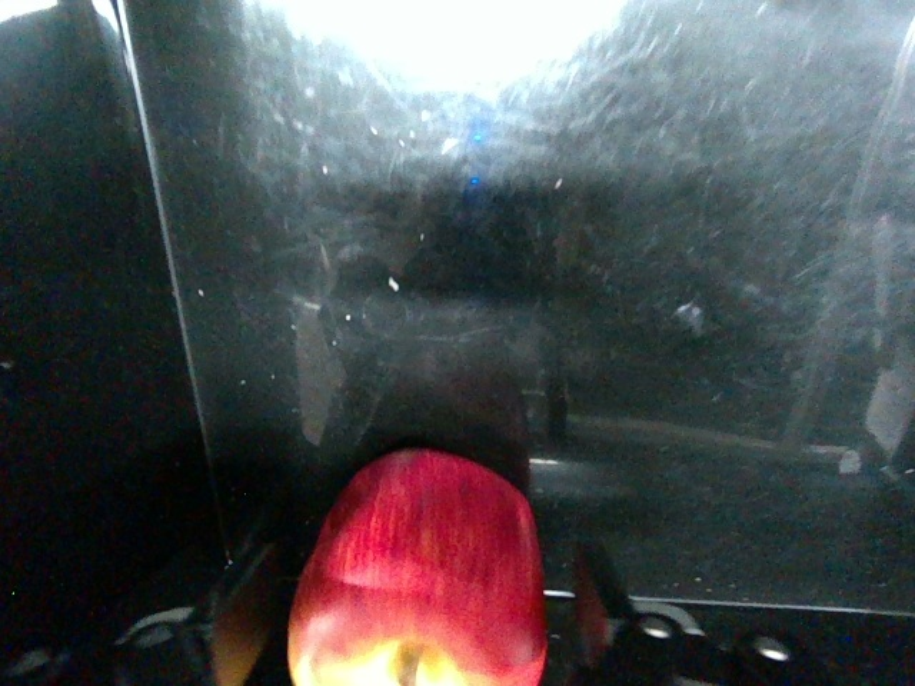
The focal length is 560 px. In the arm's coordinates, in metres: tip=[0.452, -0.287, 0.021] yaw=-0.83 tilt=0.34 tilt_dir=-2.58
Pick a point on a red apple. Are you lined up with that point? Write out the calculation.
Red apple: pixel (418, 566)
Going straight down, the gripper lands at: (427, 558)
Gap right in the image ~ 0.001 m
Gap up in the image ~ 0.019 m
Image right, in the arm's axes = (cos(yaw), sin(yaw)) = (cos(-0.83), sin(-0.83)) = (0.675, -0.738)
Image up, in the arm's axes = (-sin(yaw), cos(yaw)) = (0.738, 0.675)
Move = gap right * image right + gap up * image up = 0.001 * (0.675, -0.738) + 0.019 * (0.738, 0.675) = (0.015, 0.012) m
Target = tip + move = (0.452, -0.287) + (0.015, 0.012) = (0.467, -0.275) m
Distance to move = sqrt(0.015**2 + 0.012**2) = 0.019 m
Lined up (within 0.02 m)? 0.019 < 0.02, so yes
